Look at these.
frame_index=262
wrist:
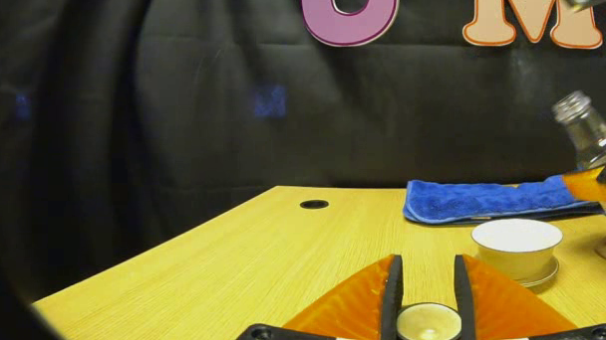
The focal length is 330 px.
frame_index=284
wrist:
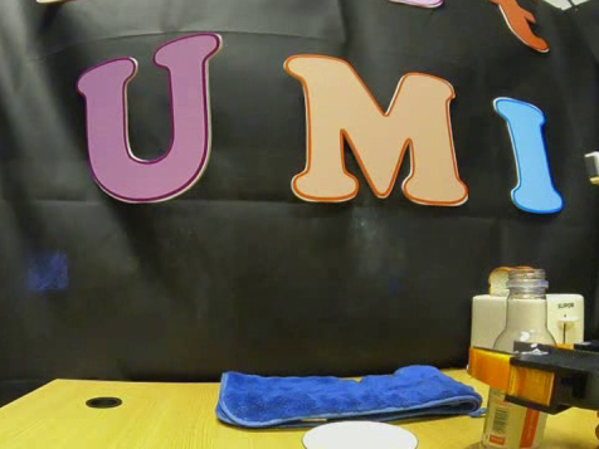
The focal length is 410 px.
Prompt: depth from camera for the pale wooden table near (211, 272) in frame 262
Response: Measured from the camera, the pale wooden table near (211, 272) in frame 262 is 32.7 cm away.

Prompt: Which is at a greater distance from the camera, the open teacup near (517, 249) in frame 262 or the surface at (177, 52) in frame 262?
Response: As for the open teacup near (517, 249) in frame 262 and the surface at (177, 52) in frame 262, the farther away is the surface at (177, 52) in frame 262.

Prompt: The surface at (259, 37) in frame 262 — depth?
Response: The photo places the surface at (259, 37) in frame 262 at a depth of 66.0 cm.

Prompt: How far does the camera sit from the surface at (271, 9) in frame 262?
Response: The photo places the surface at (271, 9) in frame 262 at a depth of 63.8 cm.

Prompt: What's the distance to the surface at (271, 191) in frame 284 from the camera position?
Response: The scene depth at the surface at (271, 191) in frame 284 is 64.4 cm.

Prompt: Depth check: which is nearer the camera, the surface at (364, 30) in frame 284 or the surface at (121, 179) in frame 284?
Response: Of the surface at (364, 30) in frame 284 and the surface at (121, 179) in frame 284, nearest the camera position is the surface at (121, 179) in frame 284.

